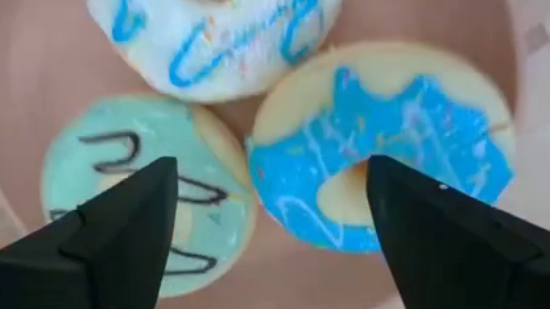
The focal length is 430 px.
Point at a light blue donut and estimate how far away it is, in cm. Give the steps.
Position in the image: (416, 127)
Opposite edges: (262, 199), (477, 108)
Span in the image = √((477 − 262)² + (199 − 108)²) = 233 px
True span ≈ 6.7 cm
Distance from the camera = focal length × true span ÷ span in the image = 430 × 6.7 ÷ 233 = 12.4 cm
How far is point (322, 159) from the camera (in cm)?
12.3
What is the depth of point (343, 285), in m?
0.19
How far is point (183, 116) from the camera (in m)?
0.14
